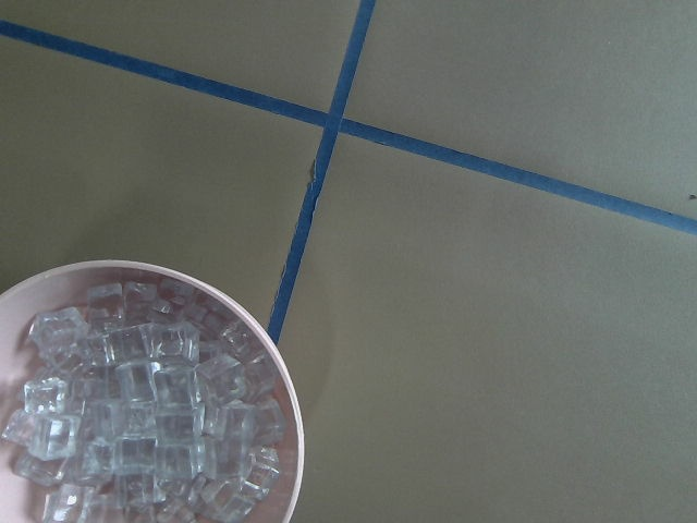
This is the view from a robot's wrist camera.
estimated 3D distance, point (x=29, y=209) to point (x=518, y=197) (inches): 13.7
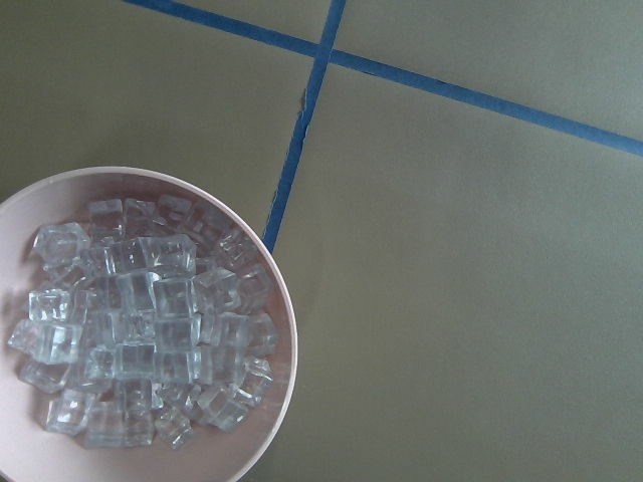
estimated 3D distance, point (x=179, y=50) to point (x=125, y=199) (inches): 4.8
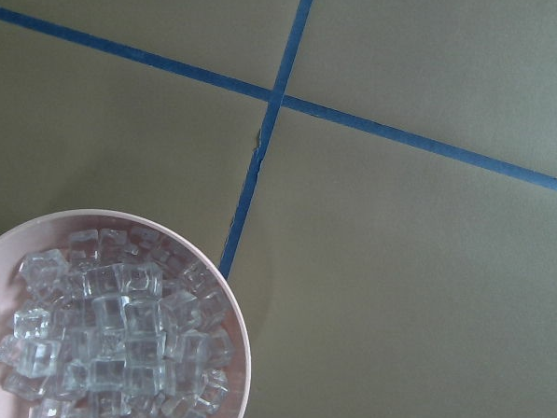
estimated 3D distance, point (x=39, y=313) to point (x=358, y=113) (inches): 11.5
